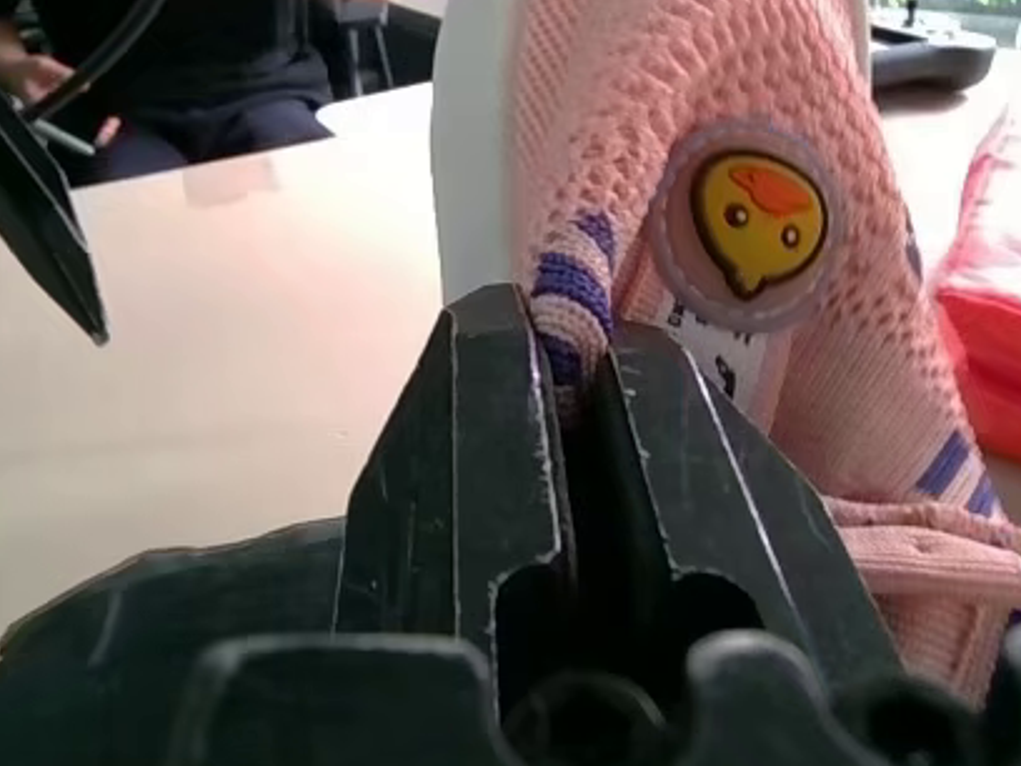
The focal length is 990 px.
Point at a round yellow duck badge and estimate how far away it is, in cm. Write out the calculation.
Pixel: (754, 221)
Opposite edges: (708, 322), (776, 133)
Size in pixels = sqrt((776 - 708)**2 + (322 - 133)**2) = 201 px
Real size ~ 2.5 cm
Depth = focal length * real size / size in pixels = 990 * 2.5 / 201 = 12.3 cm
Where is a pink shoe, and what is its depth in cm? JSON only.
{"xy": [739, 166], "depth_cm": 12.3}
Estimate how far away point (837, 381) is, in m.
0.13
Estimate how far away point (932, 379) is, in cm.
12.6
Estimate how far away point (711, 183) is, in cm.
12.3
